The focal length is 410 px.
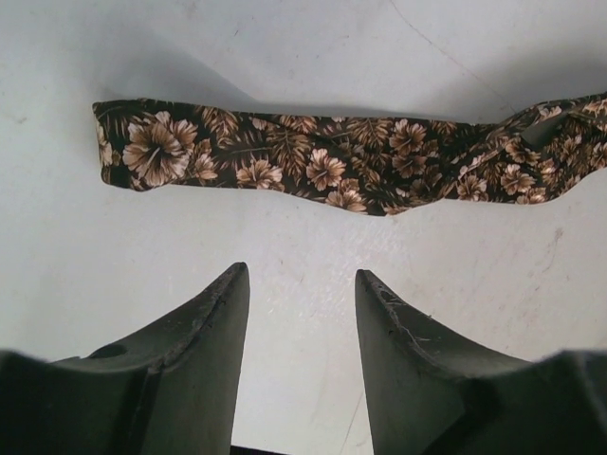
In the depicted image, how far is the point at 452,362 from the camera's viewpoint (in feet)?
0.215

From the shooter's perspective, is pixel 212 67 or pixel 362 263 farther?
pixel 362 263

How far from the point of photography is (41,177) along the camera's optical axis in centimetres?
19.4

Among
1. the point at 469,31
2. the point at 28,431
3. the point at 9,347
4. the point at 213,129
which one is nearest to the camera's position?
the point at 28,431

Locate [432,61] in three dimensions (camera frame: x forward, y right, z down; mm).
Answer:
(244, 77, -100)

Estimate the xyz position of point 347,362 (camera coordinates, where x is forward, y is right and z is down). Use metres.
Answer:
(0.312, 0.034, 0.104)

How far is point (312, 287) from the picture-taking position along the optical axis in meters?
0.274

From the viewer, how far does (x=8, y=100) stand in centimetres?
17.8

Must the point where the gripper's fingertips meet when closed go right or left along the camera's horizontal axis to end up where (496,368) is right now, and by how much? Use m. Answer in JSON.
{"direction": "right", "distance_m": 0.030}

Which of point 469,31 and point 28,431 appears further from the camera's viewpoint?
point 469,31

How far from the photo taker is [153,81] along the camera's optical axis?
19.6 centimetres

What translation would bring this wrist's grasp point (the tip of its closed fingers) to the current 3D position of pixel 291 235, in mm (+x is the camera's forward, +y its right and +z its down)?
(104, -6, -13)

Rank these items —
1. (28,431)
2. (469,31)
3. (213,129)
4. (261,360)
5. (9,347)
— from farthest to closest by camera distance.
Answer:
1. (261,360)
2. (469,31)
3. (9,347)
4. (213,129)
5. (28,431)

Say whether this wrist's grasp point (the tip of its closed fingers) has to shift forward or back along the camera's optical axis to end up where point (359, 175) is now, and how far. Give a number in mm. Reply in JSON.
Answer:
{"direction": "forward", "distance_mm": 84}

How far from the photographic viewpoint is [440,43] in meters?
0.241

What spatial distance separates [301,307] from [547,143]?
0.199 m

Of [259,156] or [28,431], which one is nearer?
[28,431]

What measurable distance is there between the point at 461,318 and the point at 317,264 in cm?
15.1

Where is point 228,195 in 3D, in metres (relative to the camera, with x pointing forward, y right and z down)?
(0.230, -0.042, -0.018)

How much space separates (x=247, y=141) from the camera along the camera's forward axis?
200 millimetres

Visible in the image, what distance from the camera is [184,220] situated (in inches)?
8.91

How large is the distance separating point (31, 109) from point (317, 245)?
167 mm

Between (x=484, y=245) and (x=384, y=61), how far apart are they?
167mm

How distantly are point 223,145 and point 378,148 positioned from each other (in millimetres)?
99

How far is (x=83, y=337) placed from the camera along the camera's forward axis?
0.755 feet

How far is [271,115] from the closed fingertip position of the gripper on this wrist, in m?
0.102

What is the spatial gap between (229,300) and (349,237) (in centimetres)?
16.6
